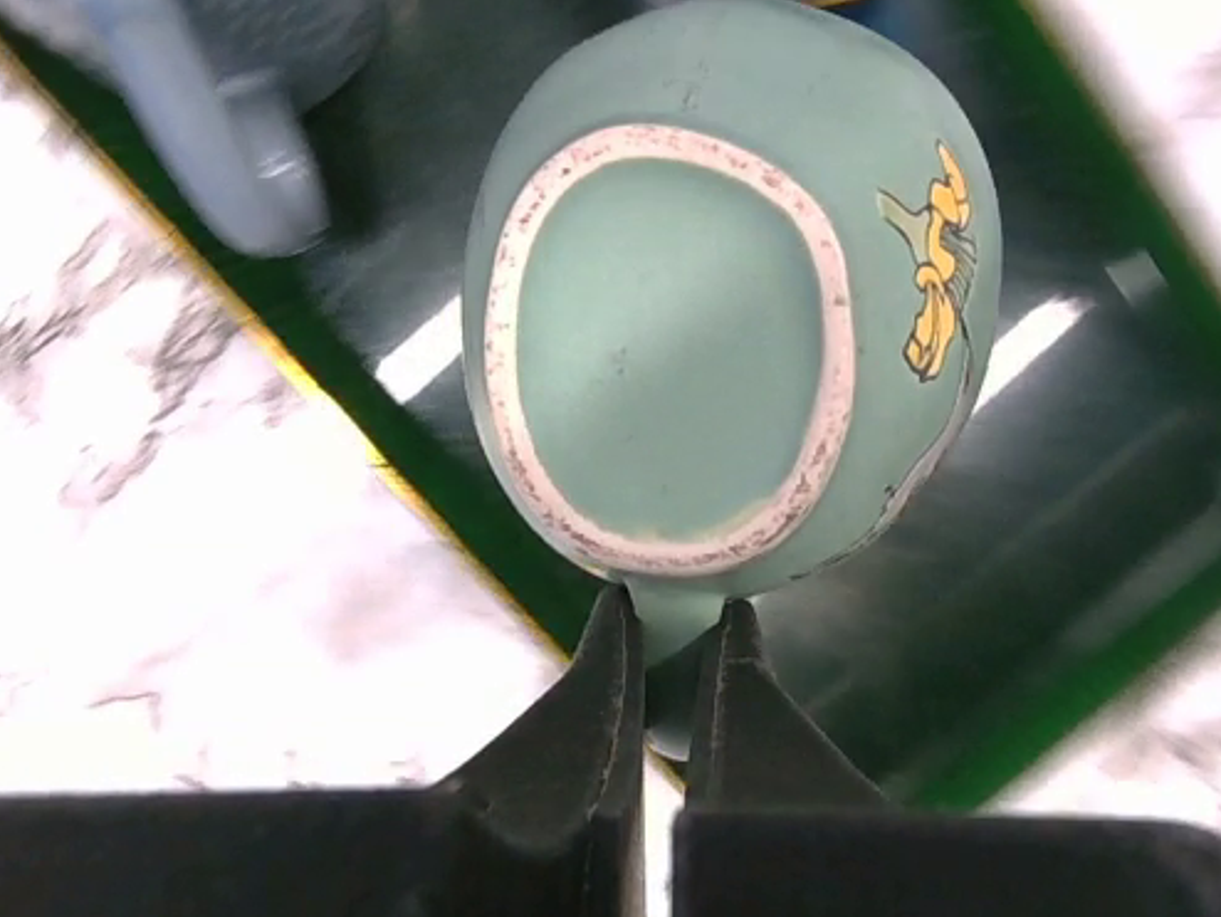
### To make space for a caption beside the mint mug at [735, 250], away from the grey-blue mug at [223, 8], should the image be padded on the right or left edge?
right

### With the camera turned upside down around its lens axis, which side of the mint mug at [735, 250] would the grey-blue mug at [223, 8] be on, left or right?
right

